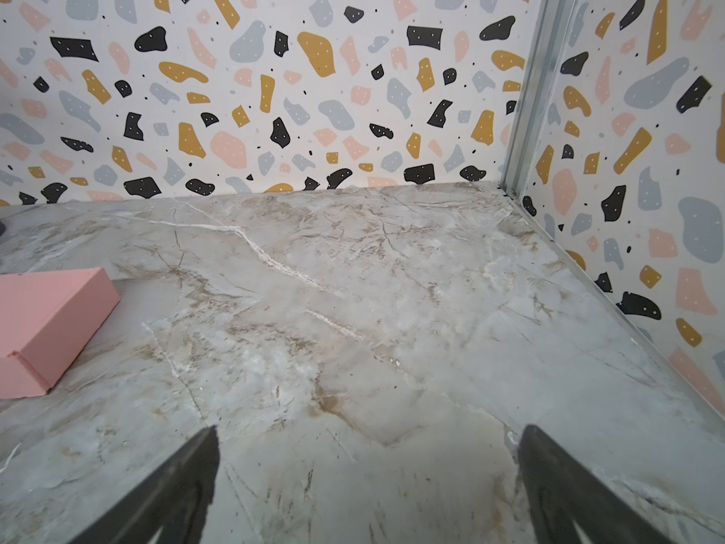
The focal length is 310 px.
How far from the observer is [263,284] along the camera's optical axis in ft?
1.117

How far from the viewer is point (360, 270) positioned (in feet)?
1.159

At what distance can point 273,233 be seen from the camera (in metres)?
0.423

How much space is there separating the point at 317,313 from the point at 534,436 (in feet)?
0.782

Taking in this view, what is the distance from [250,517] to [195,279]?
24.5 cm

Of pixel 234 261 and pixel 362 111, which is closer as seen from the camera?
pixel 234 261

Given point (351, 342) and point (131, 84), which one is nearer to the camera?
point (351, 342)

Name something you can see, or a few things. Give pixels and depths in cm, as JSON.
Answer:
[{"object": "pink box", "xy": [21, 324], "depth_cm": 24.7}]

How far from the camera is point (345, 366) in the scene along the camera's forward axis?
0.256 meters

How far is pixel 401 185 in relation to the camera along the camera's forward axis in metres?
0.530

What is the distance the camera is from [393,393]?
0.236 metres

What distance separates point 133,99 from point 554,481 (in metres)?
0.644

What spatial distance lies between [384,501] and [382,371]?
85 mm

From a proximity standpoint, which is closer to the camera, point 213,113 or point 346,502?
point 346,502

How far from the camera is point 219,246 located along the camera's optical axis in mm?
403

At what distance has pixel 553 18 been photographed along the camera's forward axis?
16.60 inches

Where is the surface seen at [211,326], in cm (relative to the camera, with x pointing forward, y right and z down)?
(29.6, -14.5, 4.9)

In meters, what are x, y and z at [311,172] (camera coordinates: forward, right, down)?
(0.551, -0.093, -0.168)
